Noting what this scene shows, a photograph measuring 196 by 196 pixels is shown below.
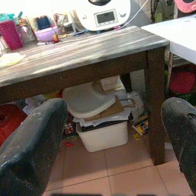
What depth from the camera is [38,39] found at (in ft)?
3.508

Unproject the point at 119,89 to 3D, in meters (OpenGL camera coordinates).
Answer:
(0.150, 0.057, -1.130)

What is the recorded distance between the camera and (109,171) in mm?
964

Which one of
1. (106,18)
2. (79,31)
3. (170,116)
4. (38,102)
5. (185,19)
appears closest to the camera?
(170,116)

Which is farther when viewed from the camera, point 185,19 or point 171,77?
point 171,77

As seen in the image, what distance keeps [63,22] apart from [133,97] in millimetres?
656

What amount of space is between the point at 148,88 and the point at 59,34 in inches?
26.67

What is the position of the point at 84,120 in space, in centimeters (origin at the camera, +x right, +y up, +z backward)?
(-7.7, -13.4, -99.0)

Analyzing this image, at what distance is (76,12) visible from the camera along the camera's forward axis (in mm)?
867

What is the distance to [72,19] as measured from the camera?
40.07 inches

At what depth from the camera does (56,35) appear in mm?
908

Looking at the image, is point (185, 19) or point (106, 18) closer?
point (185, 19)

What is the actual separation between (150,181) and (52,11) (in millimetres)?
1122

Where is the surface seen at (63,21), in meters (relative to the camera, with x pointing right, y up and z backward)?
(-0.207, 0.465, -1.024)

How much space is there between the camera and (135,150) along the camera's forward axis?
1.032 meters

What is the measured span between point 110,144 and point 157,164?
30.9 cm

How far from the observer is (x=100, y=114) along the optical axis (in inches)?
39.19

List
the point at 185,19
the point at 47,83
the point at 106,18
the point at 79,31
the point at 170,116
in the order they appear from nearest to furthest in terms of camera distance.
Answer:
the point at 170,116
the point at 47,83
the point at 185,19
the point at 106,18
the point at 79,31

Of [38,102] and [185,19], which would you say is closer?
[185,19]

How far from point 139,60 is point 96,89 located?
625 millimetres

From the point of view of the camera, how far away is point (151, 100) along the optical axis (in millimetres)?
681

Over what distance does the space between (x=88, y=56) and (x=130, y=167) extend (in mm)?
705

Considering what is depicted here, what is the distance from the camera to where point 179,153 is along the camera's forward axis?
0.079 meters
